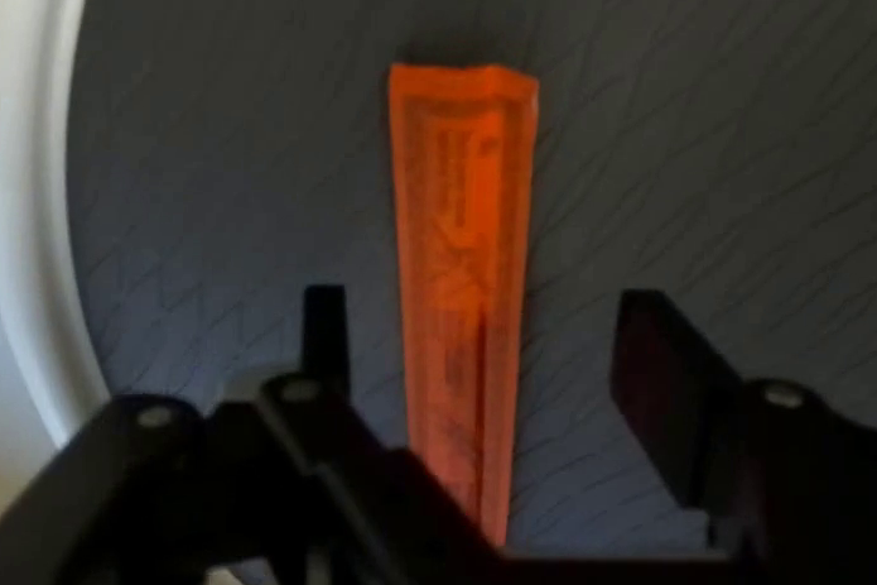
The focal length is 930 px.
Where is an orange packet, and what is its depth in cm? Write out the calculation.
Pixel: (463, 255)
Edge pixels: (400, 304), (523, 304)
Size in pixels = 523 - 400 = 123 px
Real size: about 2.5 cm
Depth = focal length * real size / size in pixels = 930 * 2.5 / 123 = 18.9 cm
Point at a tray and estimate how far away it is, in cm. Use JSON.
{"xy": [20, 166], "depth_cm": 19.4}
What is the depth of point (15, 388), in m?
0.278
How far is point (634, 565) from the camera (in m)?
0.095
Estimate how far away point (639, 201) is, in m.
0.177
